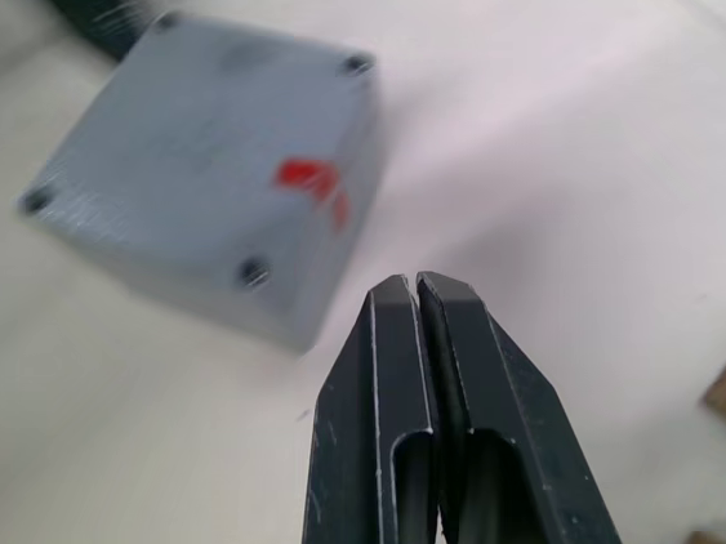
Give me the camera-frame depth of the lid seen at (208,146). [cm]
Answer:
12.6
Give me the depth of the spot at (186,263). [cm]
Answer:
11.4
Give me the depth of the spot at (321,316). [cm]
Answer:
15.8
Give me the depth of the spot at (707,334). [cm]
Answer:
15.0
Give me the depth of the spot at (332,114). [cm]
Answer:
12.9
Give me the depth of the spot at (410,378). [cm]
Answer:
6.6
